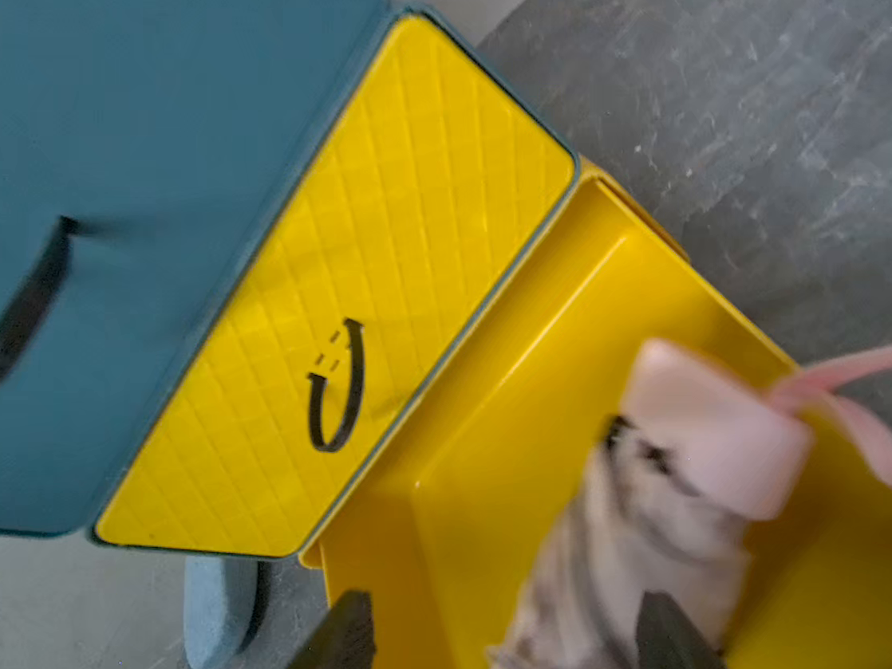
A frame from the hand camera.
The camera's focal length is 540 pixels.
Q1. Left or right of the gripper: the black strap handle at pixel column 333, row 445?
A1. left

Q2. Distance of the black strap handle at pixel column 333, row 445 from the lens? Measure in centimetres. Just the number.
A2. 17.2

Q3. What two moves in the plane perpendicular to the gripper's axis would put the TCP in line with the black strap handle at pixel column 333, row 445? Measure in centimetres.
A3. 6.2 to the left and 2.5 down

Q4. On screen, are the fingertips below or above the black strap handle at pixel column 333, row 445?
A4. below

